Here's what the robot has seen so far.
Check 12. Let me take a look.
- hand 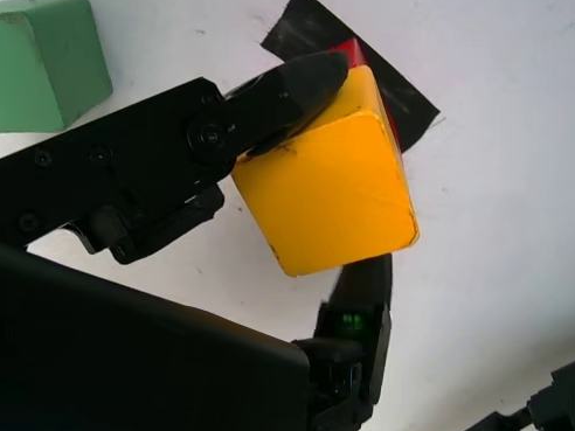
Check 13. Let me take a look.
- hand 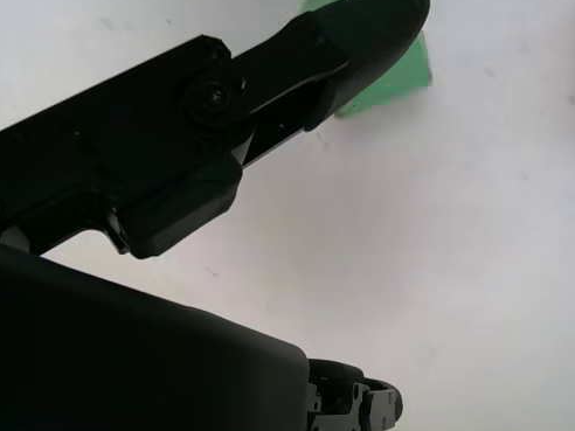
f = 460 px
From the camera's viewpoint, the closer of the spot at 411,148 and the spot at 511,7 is the spot at 511,7.
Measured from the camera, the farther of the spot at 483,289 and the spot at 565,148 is the spot at 483,289.
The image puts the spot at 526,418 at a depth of 562 mm.
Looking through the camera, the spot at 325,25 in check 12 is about 214 mm away.
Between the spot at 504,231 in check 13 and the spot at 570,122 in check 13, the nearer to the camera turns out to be the spot at 570,122 in check 13.
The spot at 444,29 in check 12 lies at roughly 210 mm from the camera.
